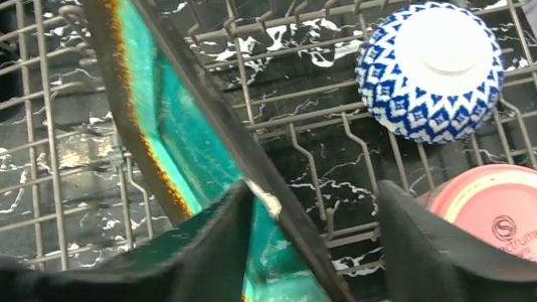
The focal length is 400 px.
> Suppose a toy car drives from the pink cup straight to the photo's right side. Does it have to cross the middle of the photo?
no
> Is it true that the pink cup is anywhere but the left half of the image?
yes
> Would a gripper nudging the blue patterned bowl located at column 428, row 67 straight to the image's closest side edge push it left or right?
right
